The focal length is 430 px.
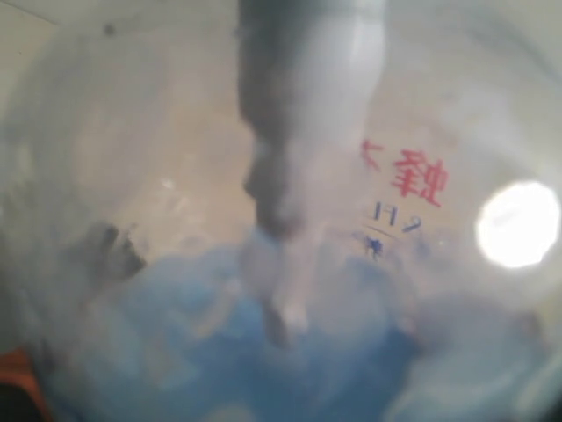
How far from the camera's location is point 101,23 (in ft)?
1.485

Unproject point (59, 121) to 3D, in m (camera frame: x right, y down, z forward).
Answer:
(-0.176, -0.058, 0.348)

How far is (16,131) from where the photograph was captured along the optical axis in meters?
0.328

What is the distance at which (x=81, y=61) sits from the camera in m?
0.419

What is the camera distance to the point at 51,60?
426mm

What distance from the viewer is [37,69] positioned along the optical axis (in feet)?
1.337

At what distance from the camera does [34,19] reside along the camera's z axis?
479 mm

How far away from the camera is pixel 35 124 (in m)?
0.340

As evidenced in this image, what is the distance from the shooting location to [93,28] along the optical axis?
455mm

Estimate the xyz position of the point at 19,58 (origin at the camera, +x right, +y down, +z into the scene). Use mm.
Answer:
(-248, -129, 416)

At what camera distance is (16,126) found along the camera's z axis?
0.335 metres
